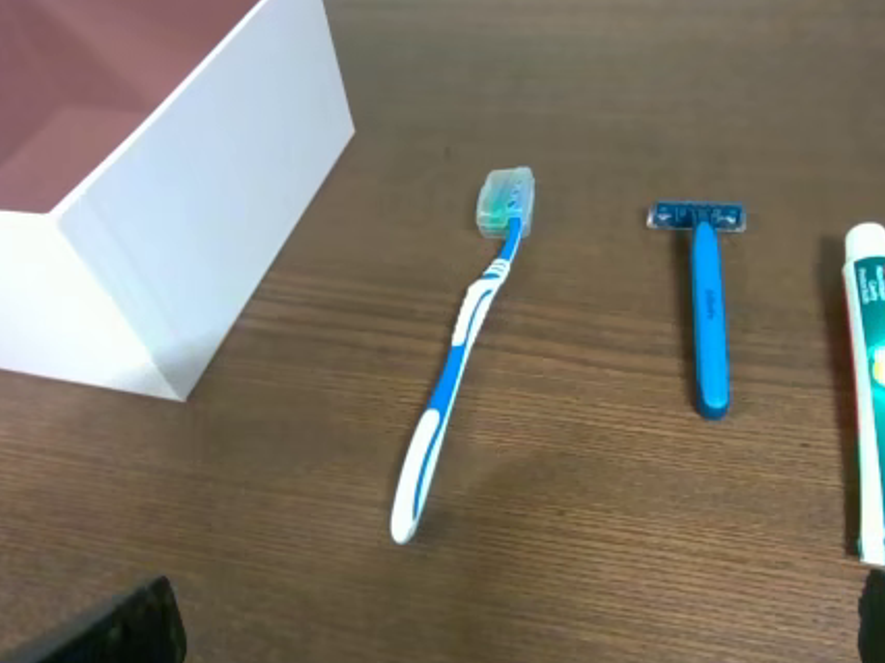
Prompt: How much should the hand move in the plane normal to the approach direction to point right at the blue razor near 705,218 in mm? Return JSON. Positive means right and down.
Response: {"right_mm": 90, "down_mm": -6}

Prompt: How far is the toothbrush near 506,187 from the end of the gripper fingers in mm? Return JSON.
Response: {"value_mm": 260}

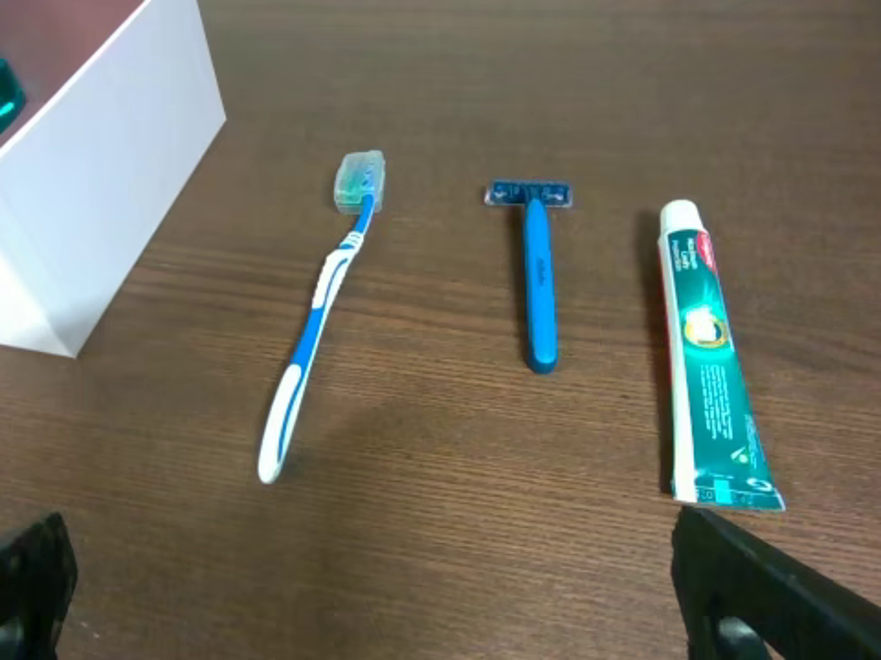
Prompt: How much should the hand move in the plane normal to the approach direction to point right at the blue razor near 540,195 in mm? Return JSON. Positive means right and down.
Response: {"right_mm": 92, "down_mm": -6}

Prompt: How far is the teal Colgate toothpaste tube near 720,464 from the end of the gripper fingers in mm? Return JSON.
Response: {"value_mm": 171}

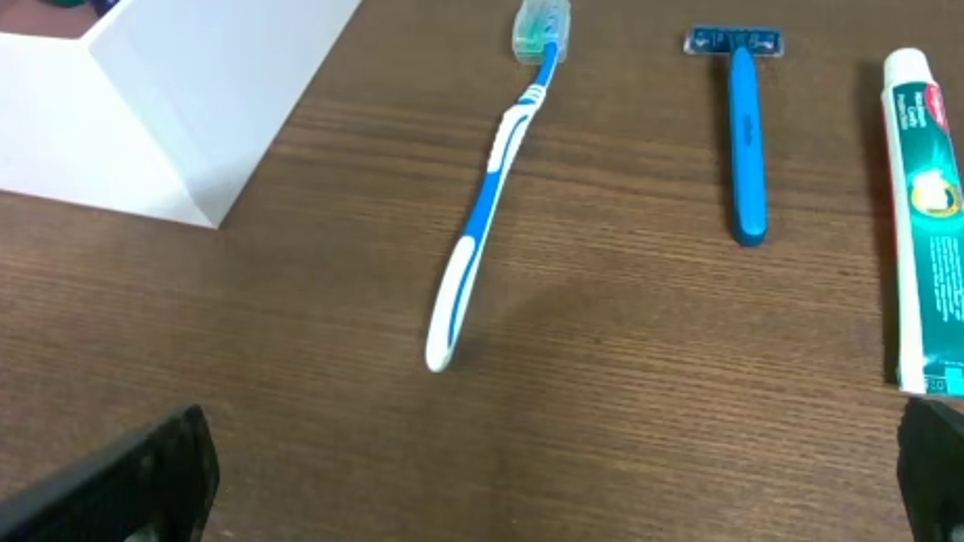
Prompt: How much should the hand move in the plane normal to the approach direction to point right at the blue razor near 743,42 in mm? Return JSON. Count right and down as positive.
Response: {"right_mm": 90, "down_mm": -6}

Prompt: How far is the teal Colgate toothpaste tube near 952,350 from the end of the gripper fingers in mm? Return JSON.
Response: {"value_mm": 171}

